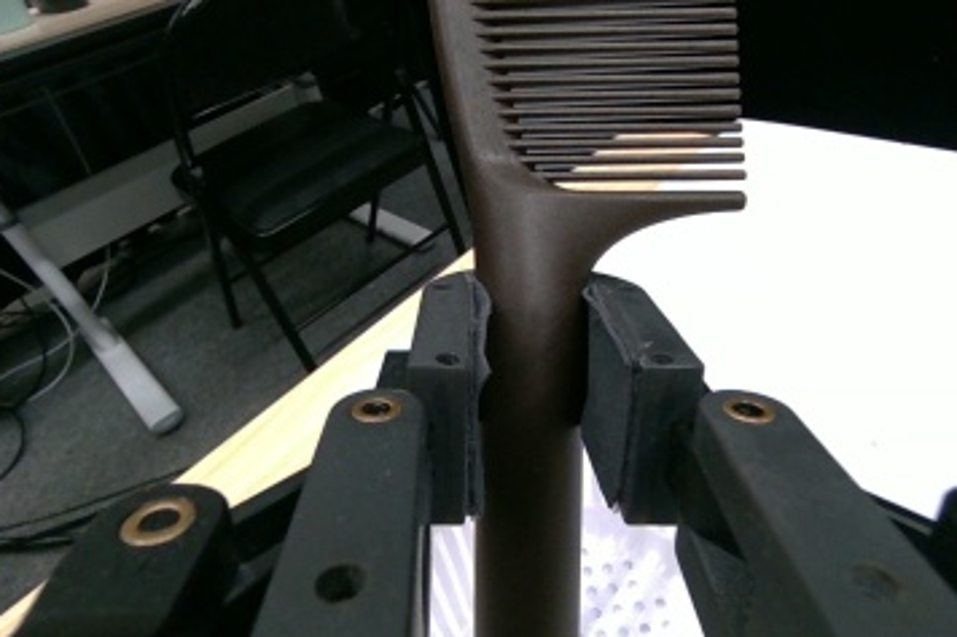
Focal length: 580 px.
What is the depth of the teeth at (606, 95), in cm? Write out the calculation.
Actual size: about 4.3 cm
Edges: (495, 95), (737, 95)
Size in the image = 737 - 495 = 242 px
Distance from the camera = focal length * actual size / size in the image = 580 * 4.3 / 242 = 10.3 cm
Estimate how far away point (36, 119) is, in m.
1.27
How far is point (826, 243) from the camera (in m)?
0.36
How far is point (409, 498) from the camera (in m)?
0.06
